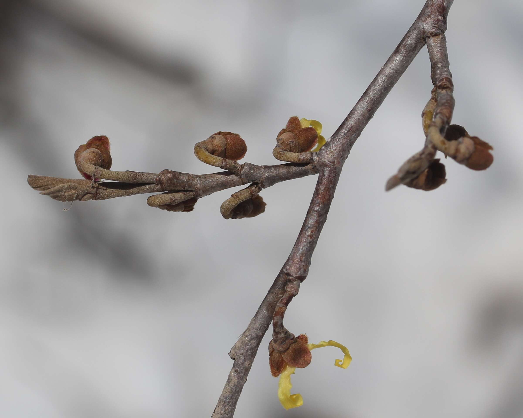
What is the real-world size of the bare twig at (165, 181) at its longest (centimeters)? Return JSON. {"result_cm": 4.2}
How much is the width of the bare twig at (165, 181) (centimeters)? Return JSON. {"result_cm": 0.3}
